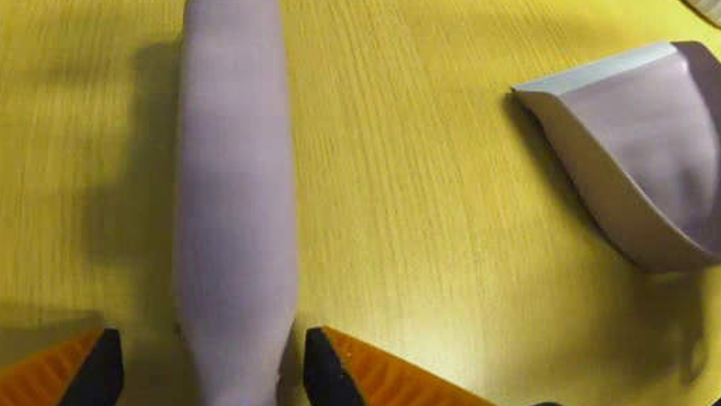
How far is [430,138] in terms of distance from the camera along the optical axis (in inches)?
8.34

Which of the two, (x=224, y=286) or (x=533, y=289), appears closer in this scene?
(x=224, y=286)

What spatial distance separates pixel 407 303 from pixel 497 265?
4.9cm

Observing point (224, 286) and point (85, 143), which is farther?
point (85, 143)

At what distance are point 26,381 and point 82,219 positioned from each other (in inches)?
3.65

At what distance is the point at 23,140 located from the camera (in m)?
0.16

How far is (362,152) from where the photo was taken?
0.20 metres

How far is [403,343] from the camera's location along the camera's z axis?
0.596 feet

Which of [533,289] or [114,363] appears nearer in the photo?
[114,363]

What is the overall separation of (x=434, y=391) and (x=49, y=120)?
19.7cm

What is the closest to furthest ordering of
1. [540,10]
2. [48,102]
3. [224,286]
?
[224,286] → [48,102] → [540,10]

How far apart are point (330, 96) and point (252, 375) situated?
0.470 feet

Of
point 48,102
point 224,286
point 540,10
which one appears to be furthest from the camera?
point 540,10

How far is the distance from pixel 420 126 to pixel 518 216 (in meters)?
0.07

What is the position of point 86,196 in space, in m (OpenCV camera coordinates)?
(-0.112, 0.000, 0.161)

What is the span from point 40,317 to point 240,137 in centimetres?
11.9

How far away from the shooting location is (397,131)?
209 mm

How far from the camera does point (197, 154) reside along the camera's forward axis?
4.92 inches

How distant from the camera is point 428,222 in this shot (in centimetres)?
20.0

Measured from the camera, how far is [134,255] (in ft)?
0.53

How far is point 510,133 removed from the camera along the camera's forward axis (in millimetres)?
226

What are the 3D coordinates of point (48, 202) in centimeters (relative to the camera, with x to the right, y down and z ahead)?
(-12.8, 0.4, 15.5)

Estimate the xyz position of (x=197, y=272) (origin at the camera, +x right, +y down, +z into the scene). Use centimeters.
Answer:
(-4.3, 2.3, 11.6)
